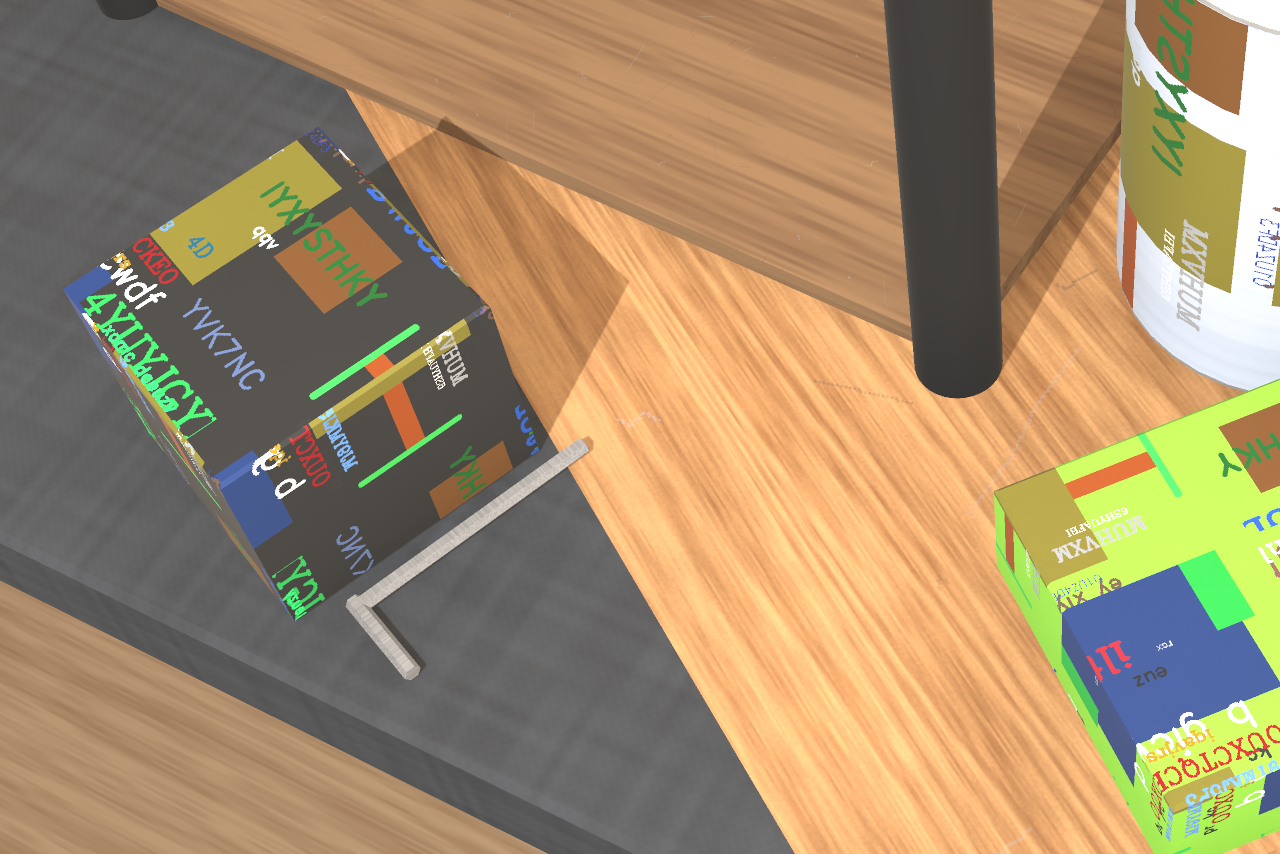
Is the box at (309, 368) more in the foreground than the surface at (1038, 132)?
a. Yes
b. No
a
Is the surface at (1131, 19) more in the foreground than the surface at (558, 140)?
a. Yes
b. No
a
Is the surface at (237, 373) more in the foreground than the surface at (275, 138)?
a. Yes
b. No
a
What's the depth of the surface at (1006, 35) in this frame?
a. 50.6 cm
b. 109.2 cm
a
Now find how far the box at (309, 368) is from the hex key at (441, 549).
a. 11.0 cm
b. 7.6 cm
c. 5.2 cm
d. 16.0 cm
c
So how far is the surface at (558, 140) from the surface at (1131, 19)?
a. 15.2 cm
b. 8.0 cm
a
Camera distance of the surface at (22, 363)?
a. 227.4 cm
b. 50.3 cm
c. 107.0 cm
b
